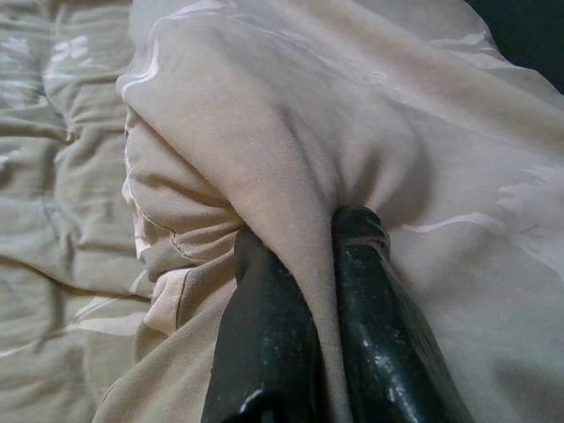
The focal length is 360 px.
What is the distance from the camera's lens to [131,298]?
0.306 metres

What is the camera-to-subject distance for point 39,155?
1.184ft

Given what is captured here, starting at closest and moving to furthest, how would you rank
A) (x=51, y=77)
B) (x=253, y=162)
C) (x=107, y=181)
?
(x=253, y=162)
(x=107, y=181)
(x=51, y=77)

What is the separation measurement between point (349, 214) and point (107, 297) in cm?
29.7

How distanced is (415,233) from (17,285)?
0.334m

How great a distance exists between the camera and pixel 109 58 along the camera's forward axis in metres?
0.431

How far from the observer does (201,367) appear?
9.2 cm

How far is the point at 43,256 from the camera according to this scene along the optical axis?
1.016 feet

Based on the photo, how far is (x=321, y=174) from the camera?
8.3cm

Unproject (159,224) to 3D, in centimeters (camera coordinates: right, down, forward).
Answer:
(-4.3, 0.4, 11.9)

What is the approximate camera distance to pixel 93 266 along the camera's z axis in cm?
31.3

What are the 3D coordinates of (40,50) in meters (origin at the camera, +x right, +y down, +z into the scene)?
(-0.299, -0.195, 0.424)

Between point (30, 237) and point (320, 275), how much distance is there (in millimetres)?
349

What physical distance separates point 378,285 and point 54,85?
47.7cm

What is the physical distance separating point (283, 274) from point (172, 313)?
0.221 feet

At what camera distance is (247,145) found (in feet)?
0.295

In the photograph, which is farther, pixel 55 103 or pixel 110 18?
pixel 110 18

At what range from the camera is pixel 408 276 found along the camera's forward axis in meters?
0.095

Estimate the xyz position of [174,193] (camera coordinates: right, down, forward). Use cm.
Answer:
(-3.6, -0.6, 11.3)

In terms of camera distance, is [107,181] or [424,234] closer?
[424,234]

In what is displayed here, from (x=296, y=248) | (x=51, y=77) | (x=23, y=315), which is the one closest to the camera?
(x=296, y=248)

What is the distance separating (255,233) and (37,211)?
1.137ft

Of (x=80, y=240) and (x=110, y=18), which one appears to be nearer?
(x=80, y=240)
